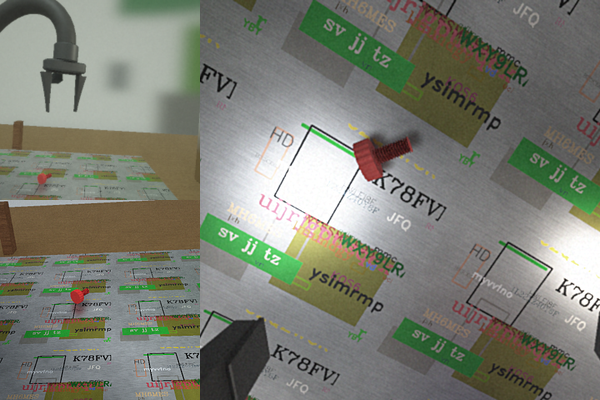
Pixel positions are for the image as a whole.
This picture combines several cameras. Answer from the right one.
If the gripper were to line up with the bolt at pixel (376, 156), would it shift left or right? Left.
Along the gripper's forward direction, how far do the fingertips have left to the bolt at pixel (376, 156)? 0.191 meters.
